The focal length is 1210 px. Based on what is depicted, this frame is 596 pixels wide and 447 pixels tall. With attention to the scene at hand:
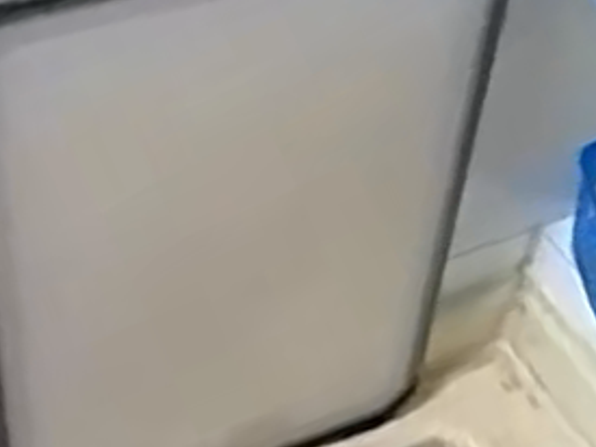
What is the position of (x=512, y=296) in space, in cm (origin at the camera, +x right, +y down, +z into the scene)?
(13.6, 4.6, 80.1)

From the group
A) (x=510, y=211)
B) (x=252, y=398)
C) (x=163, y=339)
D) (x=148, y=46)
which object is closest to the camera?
(x=148, y=46)

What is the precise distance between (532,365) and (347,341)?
0.178m

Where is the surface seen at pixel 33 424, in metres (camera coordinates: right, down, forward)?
(-0.134, 0.102, 0.606)

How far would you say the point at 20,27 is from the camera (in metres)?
0.452

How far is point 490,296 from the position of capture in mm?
804

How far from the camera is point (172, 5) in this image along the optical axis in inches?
18.98

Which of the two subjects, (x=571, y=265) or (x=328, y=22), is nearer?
(x=328, y=22)

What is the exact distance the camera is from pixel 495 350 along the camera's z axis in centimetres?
81.9

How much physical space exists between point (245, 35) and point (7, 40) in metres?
0.104

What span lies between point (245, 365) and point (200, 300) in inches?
2.61

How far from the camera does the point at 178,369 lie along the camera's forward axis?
633 mm

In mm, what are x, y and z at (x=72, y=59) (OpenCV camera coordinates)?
(-90, -66, 477)

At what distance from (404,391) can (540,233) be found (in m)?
0.135

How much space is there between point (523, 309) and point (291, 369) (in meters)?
0.195

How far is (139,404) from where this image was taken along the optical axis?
64.2 centimetres

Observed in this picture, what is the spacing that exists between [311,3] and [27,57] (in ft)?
0.408

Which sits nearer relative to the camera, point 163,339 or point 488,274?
point 163,339

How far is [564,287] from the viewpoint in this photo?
78.4cm

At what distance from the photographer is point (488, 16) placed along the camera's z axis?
56.9 centimetres

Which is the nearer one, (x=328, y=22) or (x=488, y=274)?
(x=328, y=22)

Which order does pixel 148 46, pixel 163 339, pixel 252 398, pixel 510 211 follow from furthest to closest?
1. pixel 510 211
2. pixel 252 398
3. pixel 163 339
4. pixel 148 46

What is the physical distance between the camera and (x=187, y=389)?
651 millimetres
